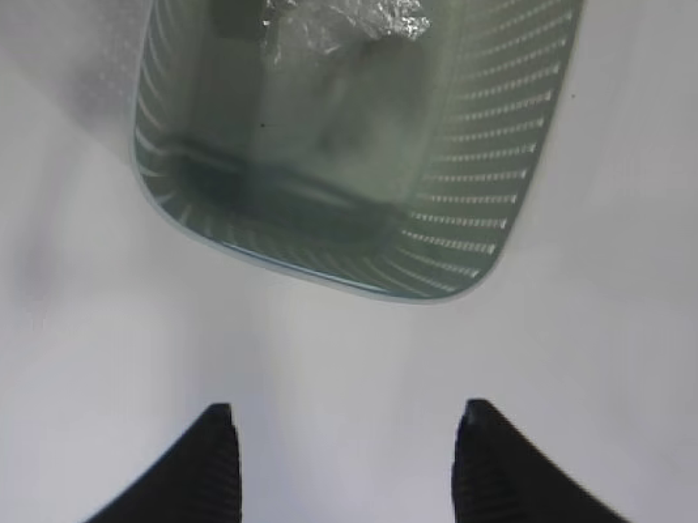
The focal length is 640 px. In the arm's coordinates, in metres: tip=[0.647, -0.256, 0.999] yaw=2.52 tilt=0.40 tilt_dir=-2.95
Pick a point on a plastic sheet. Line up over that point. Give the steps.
Plastic sheet: pixel (337, 20)
Spot straight below the gripper: (220, 278)
Offset right in the picture: about 0.053 m
Offset up in the picture: about 0.119 m
Picture right, in the arm's axes = (cos(yaw), sin(yaw)) = (cos(2.52), sin(2.52)) = (-0.813, 0.582)
Picture up, in the arm's axes = (-sin(yaw), cos(yaw)) = (-0.582, -0.813)
Move = offset right * picture right + offset up * picture up = 0.053 * (-0.813, 0.582) + 0.119 * (-0.582, -0.813) = (-0.112, -0.066) m
Goal = tip + move = (0.647, -0.256) + (-0.112, -0.066) = (0.535, -0.322) m
Length of the move = sqrt((-0.112)^2 + (-0.066)^2) = 0.130 m
Already lined up (within 0.02 m)? 0.130 >= 0.02, so no
